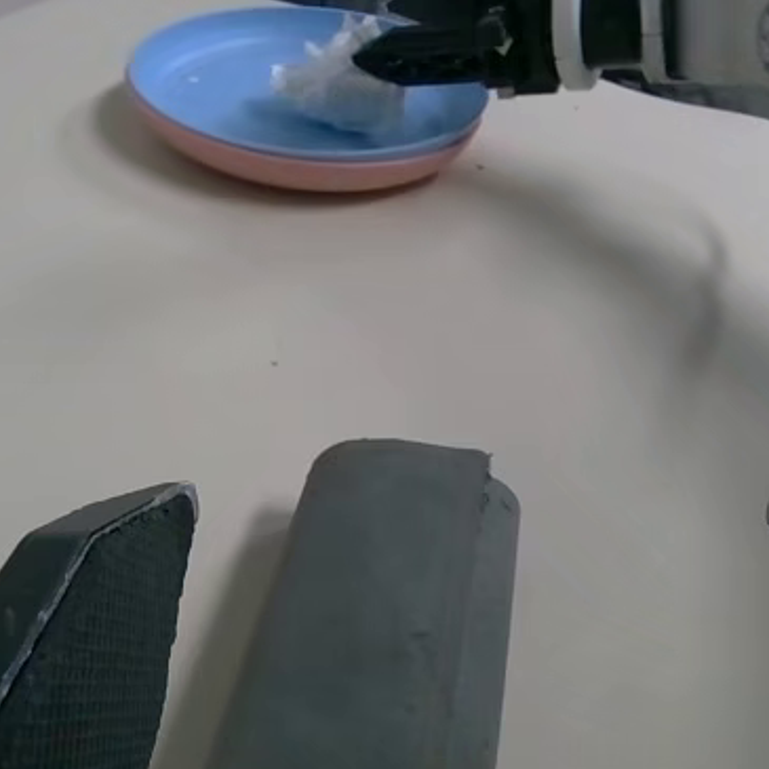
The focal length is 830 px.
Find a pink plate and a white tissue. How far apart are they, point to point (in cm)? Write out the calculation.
Pink plate: at (281, 171), depth ~ 38.2 cm
White tissue: at (327, 87), depth ~ 42.8 cm
Offset in the image plane ~ 6.2 cm
Depth offset = 42.8 - 38.2 = 4.6 cm
Distance = sqrt(offset in the image plane**2 + depth offset**2) = sqrt(6.2**2 + 4.6**2) = 7.7 cm
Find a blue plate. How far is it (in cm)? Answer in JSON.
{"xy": [201, 70], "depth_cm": 47.7}
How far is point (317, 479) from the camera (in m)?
0.230
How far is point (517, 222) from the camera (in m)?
0.413
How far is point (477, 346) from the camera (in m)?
0.331
